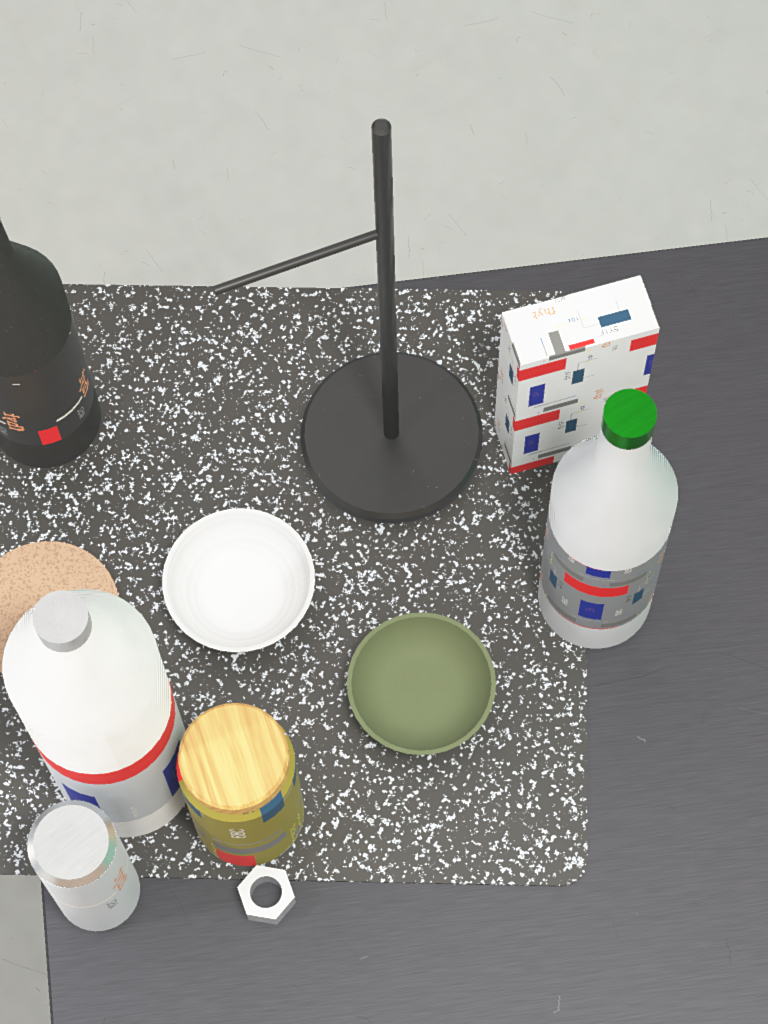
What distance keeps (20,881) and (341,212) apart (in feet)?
2.674

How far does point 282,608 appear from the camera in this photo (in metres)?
1.597

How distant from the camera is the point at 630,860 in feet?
5.049

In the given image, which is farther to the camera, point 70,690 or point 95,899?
point 95,899

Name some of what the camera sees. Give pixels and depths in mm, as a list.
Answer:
- jar (241, 784): 1415 mm
- bowl (421, 683): 1579 mm

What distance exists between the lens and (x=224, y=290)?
52.92 inches

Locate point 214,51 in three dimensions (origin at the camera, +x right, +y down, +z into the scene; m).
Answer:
(-0.194, -0.527, 2.726)

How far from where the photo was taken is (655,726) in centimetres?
157.2

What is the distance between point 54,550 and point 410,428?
0.257m

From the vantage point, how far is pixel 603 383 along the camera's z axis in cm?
153.7

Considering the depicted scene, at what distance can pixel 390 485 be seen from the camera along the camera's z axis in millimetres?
1621

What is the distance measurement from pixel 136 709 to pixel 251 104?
4.851 ft

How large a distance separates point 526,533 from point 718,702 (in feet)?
0.567

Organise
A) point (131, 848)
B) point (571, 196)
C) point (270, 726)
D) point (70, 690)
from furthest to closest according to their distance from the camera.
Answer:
point (571, 196), point (131, 848), point (270, 726), point (70, 690)

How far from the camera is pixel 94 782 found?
1421 mm

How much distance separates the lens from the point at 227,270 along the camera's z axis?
2.622 metres

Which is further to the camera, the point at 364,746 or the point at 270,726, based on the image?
the point at 364,746

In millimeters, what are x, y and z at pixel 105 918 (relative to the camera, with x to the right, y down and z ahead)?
(-174, 255, 1492)
